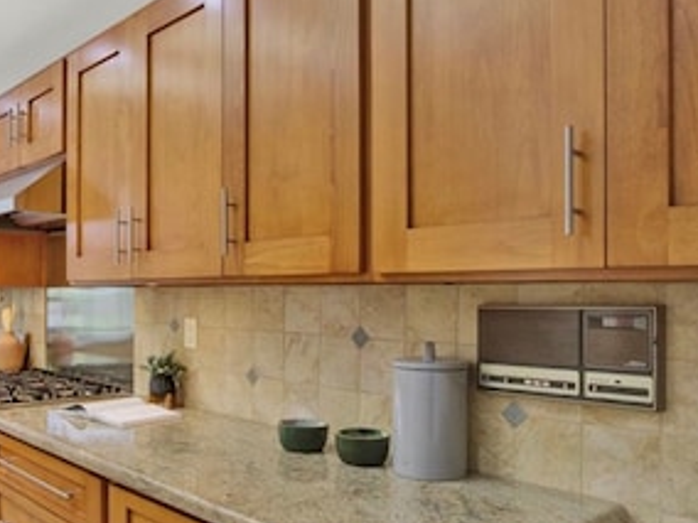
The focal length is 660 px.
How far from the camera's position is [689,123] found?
1.07 metres

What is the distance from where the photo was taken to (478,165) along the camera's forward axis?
4.20 feet

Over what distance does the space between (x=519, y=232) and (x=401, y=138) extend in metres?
0.31

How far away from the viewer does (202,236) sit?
1.76 metres

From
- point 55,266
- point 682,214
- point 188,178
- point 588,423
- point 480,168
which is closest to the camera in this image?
point 682,214

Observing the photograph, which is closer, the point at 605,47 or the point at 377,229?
the point at 605,47

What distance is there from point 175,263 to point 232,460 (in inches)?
22.5

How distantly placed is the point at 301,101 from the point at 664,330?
87cm

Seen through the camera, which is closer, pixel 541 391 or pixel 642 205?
pixel 642 205

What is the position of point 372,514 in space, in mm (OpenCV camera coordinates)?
(34, 495, 1307)

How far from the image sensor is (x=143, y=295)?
2584 millimetres

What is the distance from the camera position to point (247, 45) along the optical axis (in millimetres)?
1683

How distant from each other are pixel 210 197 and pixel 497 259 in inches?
32.6

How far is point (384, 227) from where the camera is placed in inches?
55.0

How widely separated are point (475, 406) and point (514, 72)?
2.59 ft

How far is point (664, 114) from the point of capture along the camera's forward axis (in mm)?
1086

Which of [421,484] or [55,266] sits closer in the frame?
[421,484]

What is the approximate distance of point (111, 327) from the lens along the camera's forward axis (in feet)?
9.07

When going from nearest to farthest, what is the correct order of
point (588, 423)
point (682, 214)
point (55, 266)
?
point (682, 214)
point (588, 423)
point (55, 266)

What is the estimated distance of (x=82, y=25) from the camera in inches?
102

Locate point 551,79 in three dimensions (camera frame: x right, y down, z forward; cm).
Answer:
(31, -29, 120)

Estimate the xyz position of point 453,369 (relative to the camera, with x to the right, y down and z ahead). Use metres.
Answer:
(0.21, 0.25, 1.56)

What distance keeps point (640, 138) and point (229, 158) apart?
3.10ft
